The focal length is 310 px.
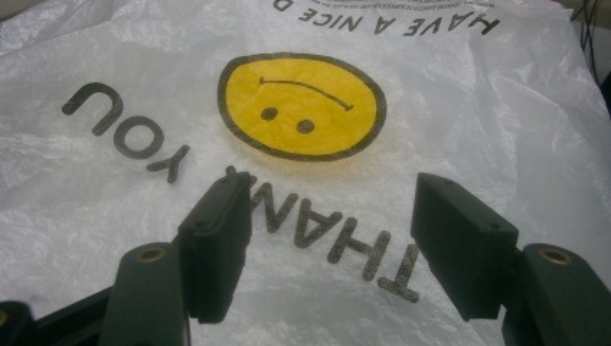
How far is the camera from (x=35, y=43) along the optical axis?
27.8cm

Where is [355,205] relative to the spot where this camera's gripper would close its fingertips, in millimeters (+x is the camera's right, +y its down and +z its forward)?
(21, 12, 72)

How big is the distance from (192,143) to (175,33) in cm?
15.0

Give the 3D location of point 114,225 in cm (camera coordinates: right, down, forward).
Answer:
(-10.4, 2.9, 17.0)

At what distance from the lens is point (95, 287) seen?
5.87 inches

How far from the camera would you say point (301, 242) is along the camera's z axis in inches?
6.62

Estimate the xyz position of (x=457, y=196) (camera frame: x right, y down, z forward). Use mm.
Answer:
(41, 6, 84)

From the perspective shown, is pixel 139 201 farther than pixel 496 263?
Yes

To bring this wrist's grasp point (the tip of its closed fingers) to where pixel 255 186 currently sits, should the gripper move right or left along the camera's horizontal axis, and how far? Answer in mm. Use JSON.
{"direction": "left", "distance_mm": 38}

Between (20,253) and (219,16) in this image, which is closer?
(20,253)

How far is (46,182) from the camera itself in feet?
0.610

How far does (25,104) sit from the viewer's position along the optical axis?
0.228 meters

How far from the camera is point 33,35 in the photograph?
0.287 metres

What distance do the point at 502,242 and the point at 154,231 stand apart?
0.161m

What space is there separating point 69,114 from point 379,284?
0.238 meters

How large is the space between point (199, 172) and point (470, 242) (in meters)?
0.160

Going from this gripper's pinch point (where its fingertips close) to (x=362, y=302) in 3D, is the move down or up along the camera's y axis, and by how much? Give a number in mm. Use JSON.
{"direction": "down", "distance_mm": 57}

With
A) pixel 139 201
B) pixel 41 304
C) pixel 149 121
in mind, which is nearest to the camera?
pixel 41 304

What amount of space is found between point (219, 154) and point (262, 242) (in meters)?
0.068

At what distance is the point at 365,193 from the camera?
0.623ft

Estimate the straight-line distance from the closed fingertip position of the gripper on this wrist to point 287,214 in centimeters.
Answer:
7.0

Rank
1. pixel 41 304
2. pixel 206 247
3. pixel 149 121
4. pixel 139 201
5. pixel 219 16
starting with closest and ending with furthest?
pixel 206 247
pixel 41 304
pixel 139 201
pixel 149 121
pixel 219 16

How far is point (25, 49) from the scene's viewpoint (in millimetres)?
271

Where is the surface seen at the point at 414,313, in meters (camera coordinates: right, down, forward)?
(0.053, 0.069, 0.152)

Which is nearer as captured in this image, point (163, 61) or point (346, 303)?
point (346, 303)

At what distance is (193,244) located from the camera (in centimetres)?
6.9

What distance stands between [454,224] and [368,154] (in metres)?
0.129
